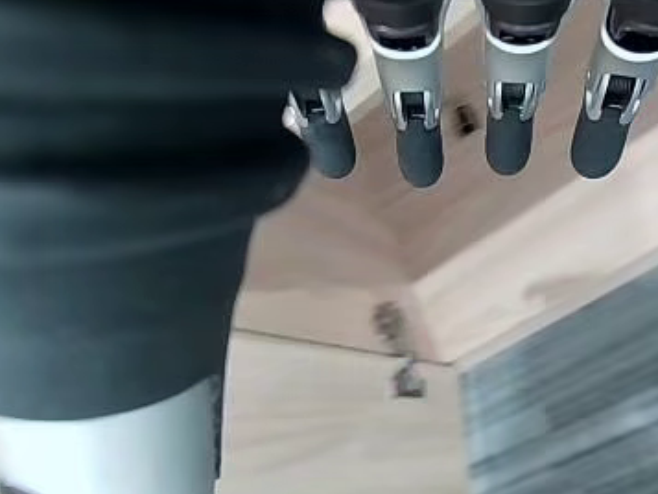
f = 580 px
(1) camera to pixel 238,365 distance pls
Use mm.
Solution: 389 millimetres
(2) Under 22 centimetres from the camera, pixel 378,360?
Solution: no
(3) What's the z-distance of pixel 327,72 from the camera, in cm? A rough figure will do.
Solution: 6 centimetres
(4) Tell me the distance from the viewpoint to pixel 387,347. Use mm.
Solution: 560 millimetres
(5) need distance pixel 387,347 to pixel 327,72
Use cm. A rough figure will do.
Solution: 51 centimetres
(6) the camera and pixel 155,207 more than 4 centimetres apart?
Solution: yes
